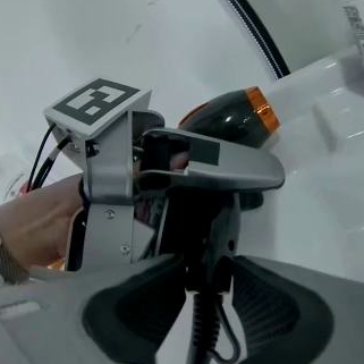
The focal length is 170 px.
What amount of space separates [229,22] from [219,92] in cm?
10.6

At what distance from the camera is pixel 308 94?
0.171 m

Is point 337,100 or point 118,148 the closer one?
point 118,148

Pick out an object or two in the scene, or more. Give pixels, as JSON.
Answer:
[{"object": "cord", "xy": [196, 351]}]

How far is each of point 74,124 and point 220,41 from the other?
0.712 feet

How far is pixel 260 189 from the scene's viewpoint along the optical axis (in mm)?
119

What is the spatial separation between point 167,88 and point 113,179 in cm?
24.5

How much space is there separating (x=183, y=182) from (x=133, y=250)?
5.3cm

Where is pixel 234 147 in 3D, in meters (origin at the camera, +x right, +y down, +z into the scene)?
(0.037, -0.025, 0.116)

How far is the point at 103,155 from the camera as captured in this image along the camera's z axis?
0.095 metres

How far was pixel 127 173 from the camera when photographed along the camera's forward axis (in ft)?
0.306

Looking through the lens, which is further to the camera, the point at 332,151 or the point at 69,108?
the point at 332,151

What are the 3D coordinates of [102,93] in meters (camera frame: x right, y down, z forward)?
(-0.062, -0.066, 0.118)

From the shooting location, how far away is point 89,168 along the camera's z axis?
92 millimetres

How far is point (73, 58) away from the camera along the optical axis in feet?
0.931

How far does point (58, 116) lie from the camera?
0.104 m

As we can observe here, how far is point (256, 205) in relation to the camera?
15.6 centimetres

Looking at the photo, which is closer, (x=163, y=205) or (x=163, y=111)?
(x=163, y=205)
